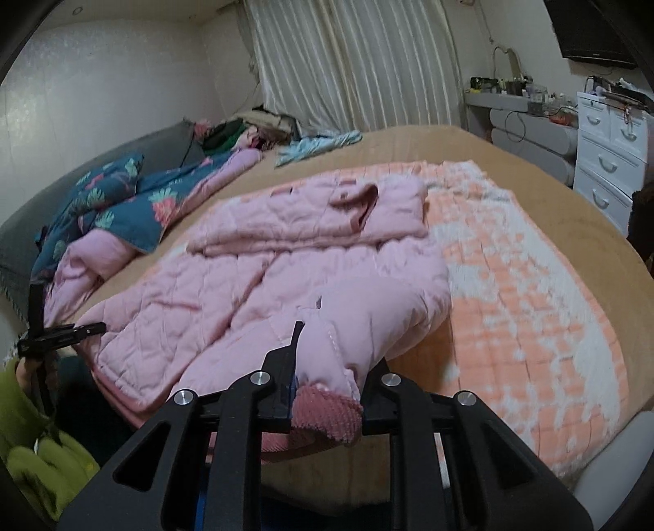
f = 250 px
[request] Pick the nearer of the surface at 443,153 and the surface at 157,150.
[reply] The surface at 443,153.
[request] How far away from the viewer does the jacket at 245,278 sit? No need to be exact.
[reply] 39 centimeters.
